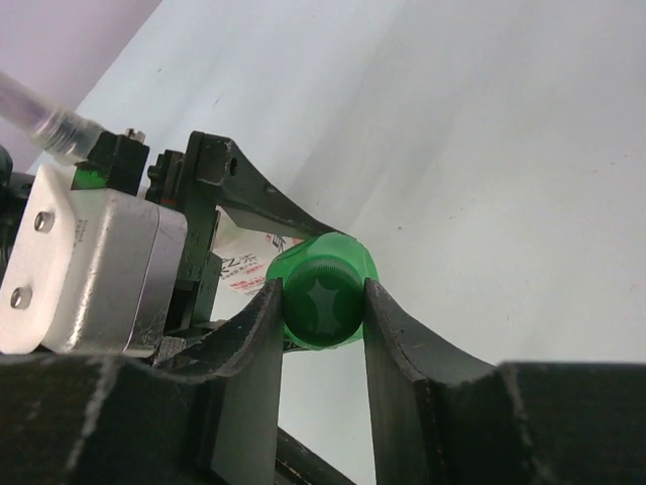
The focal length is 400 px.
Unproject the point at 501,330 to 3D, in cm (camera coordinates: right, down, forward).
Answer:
(17.0, 8.4, 38.4)

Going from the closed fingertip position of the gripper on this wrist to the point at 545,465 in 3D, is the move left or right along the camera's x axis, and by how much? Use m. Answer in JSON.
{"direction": "right", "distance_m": 0.018}

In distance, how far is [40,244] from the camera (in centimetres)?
10.1

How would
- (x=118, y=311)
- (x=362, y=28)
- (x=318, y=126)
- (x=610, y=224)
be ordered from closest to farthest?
(x=118, y=311) → (x=610, y=224) → (x=318, y=126) → (x=362, y=28)

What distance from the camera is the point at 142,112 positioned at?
0.609 meters

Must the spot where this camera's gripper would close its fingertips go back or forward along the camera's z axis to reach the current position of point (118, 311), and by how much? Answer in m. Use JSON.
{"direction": "back", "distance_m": 0.051}

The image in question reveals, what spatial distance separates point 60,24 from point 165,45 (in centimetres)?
16.0

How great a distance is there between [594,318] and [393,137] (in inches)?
11.41

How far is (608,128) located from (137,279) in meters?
0.500

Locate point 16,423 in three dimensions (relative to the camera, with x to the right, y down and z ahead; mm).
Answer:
(-25, 14, 31)

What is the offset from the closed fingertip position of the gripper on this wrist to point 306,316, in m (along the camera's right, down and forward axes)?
(-0.006, 0.007, -0.015)

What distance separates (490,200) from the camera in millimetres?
431

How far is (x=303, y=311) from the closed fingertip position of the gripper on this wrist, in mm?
18

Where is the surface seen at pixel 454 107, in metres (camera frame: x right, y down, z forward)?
(0.156, -0.168, 0.481)

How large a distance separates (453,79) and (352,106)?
13.1cm

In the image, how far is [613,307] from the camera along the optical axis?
0.367 meters

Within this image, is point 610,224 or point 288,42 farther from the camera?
point 288,42

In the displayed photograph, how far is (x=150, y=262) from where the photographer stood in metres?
0.104

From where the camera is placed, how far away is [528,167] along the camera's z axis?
43.3 cm

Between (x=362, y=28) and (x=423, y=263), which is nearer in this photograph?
(x=423, y=263)

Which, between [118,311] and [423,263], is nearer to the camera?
[118,311]

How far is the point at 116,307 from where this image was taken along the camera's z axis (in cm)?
9.8

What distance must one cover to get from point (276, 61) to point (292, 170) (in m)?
0.193

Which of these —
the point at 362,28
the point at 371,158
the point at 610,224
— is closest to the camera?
the point at 610,224

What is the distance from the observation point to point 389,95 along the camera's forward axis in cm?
51.1

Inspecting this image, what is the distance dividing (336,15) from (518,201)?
1.270ft

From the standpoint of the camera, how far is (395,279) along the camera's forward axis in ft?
1.400
